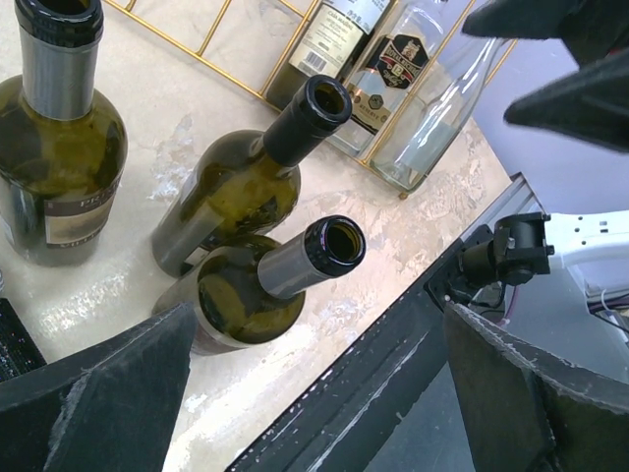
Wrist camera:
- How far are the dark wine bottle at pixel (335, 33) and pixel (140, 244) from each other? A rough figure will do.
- Approx. 321 millimetres.
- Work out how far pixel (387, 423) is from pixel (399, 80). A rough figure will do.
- Approx. 425 millimetres.
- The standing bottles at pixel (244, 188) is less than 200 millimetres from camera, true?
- No.
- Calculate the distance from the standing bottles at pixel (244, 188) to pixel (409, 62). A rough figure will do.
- Approx. 344 millimetres.
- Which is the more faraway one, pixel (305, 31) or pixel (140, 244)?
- Pixel (305, 31).
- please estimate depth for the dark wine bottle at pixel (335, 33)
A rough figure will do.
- Approx. 492 millimetres.
